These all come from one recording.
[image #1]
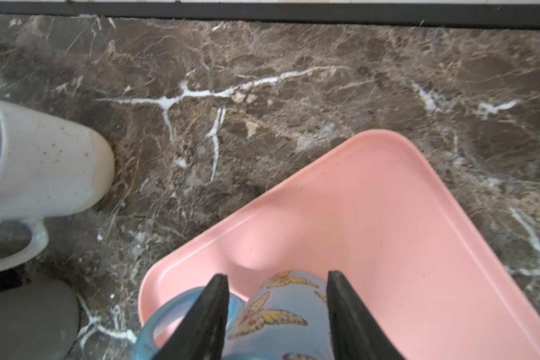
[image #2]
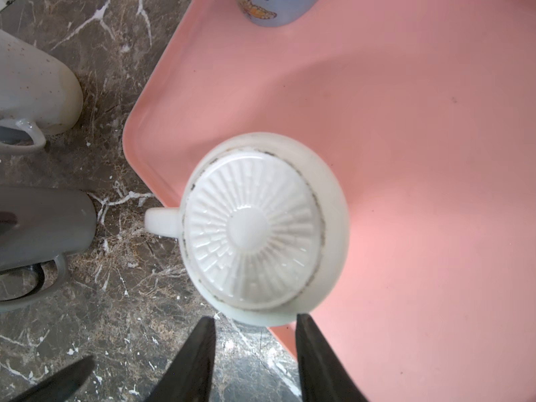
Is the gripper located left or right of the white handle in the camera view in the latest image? Right
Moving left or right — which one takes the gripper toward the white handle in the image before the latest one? Left
